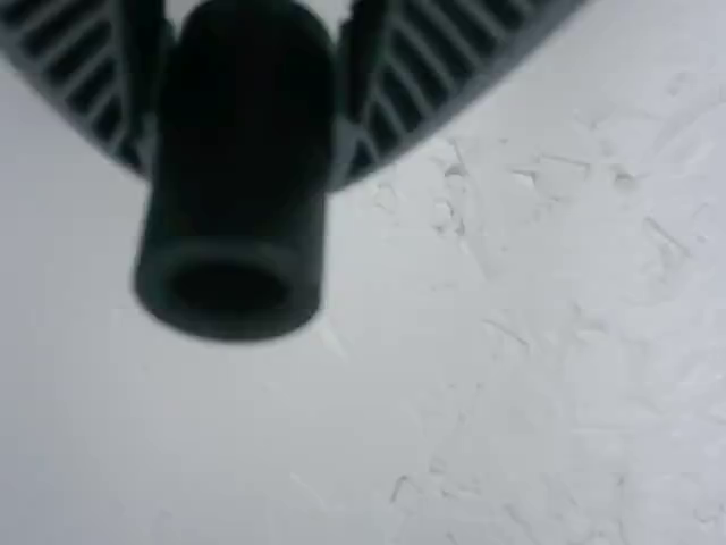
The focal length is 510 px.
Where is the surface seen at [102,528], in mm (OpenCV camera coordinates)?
(-126, 131, 256)

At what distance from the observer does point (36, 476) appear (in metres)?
0.259

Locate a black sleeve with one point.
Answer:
[231, 192]

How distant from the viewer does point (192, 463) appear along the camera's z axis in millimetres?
250

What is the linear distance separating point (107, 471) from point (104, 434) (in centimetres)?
1.9

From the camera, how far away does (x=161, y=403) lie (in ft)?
0.822

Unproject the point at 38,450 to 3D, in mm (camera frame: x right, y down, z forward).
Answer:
(-159, 93, 258)

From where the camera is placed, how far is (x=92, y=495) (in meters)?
0.256

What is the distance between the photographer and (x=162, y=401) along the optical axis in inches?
9.86

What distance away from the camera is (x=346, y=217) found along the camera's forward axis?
23.7 cm

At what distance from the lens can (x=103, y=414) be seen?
25.4 cm

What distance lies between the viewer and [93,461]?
256 millimetres

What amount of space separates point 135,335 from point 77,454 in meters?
0.068
